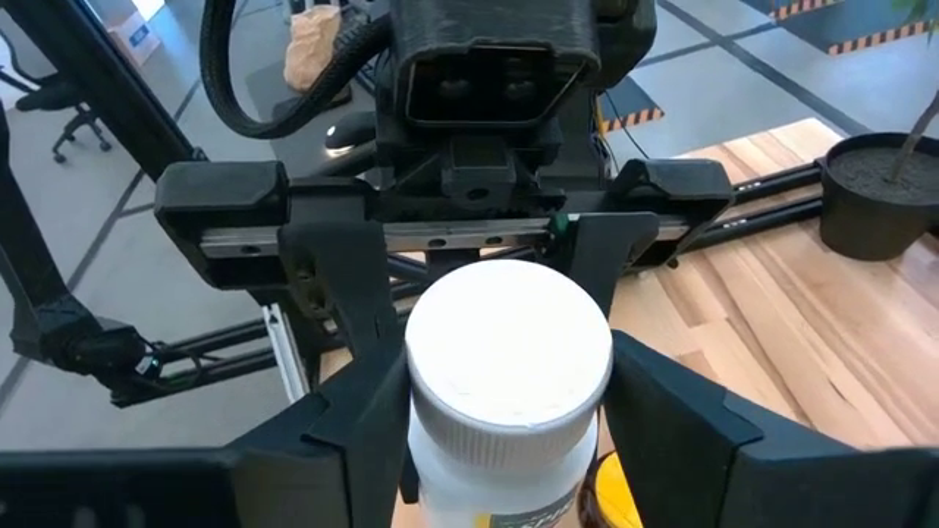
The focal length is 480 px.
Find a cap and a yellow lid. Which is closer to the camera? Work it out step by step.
Cap: pixel (506, 335), depth ≈ 10.1 cm
Yellow lid: pixel (614, 496), depth ≈ 26.3 cm
Comparison: 10.1 < 26.3
Answer: cap
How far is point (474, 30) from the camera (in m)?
0.113
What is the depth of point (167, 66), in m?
3.727
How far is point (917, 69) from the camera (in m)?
2.092
